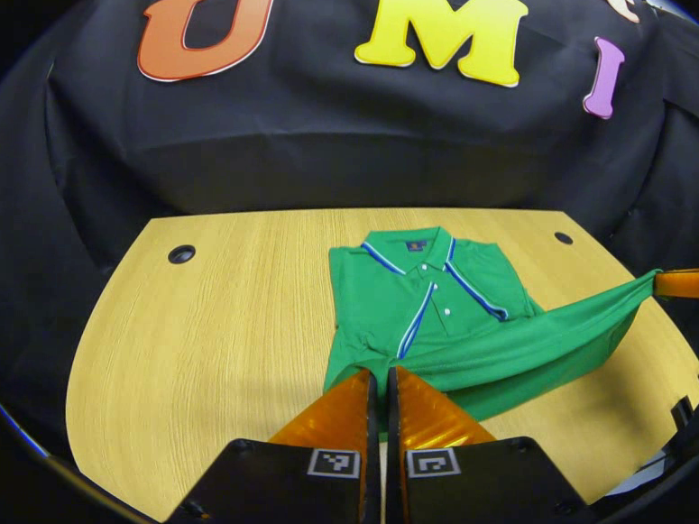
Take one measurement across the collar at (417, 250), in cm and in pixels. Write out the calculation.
Physical size ≈ 15.5 cm
Edges: (370, 254), (454, 247)
Size in the image = √((454 − 370)² + (254 − 247)²) = 84 px
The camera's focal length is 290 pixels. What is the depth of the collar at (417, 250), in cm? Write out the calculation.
Depth = focal length × physical size / size in the image = 290 × 15.5 / 84 = 53.5 cm
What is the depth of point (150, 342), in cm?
27.2
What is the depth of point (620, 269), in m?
0.521
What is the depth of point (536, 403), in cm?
26.8
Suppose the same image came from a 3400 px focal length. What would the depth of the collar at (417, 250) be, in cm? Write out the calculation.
Depth = focal length × physical size / size in the image = 3400 × 15.5 / 84 = 627.4 cm
